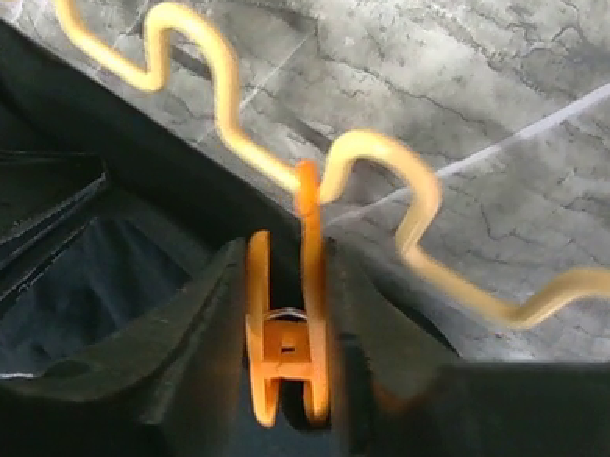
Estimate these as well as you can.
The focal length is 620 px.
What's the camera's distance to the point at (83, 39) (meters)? Close to 0.168m.
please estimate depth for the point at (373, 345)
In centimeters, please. Somewhere near 8.5cm.
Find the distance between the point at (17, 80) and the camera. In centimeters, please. 19.6cm, roughly.
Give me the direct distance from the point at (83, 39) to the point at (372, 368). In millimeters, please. About 135mm apart.
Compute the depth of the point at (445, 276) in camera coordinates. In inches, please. Somewhere near 6.2in.
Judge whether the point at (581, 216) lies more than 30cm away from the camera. no
